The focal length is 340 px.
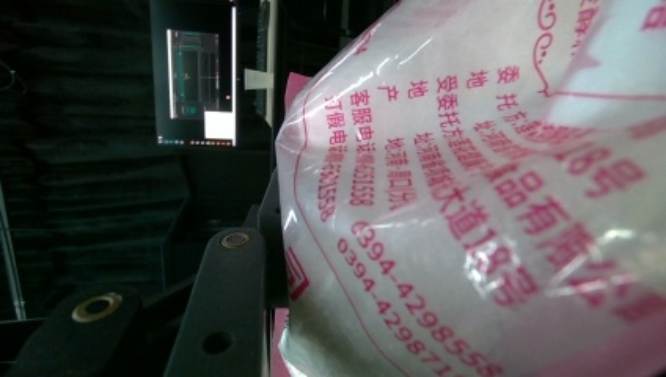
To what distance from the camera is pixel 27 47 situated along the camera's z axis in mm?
2110

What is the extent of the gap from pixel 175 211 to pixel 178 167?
1.071ft

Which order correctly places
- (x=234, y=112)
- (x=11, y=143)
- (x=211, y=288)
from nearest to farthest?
1. (x=211, y=288)
2. (x=234, y=112)
3. (x=11, y=143)

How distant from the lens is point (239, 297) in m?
0.065

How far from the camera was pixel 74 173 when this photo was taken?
2.318 m

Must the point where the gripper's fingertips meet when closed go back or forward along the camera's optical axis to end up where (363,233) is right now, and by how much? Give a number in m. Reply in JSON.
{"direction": "back", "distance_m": 0.041}

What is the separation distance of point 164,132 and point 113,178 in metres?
0.732

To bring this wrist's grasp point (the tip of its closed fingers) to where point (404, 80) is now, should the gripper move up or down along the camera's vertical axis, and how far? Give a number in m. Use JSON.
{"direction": "up", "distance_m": 0.032}

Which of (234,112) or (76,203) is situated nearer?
(234,112)

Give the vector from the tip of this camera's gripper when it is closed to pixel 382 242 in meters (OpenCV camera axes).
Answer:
(0.000, 0.009, -0.043)

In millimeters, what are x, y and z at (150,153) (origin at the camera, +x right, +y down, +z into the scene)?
(-1279, -250, 2371)

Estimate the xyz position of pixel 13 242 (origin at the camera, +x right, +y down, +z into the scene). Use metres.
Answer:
(-2.211, 0.372, 2.341)

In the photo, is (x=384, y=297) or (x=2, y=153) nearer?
(x=384, y=297)

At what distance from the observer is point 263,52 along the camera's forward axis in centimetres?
163.1

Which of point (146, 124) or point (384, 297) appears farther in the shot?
point (146, 124)

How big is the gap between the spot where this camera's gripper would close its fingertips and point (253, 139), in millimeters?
2056

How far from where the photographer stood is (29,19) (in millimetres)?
2079

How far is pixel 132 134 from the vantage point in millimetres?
2328

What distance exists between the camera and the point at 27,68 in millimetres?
2134

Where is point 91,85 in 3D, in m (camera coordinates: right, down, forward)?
(-1.584, -0.679, 2.220)

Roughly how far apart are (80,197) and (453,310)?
2.905 m

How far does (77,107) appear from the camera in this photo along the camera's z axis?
2234 millimetres

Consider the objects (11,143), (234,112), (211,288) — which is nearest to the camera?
(211,288)

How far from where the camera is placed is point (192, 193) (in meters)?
2.273

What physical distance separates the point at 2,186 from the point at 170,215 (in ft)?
3.465

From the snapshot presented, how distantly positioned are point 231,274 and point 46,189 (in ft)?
9.693

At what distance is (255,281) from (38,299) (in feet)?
10.826
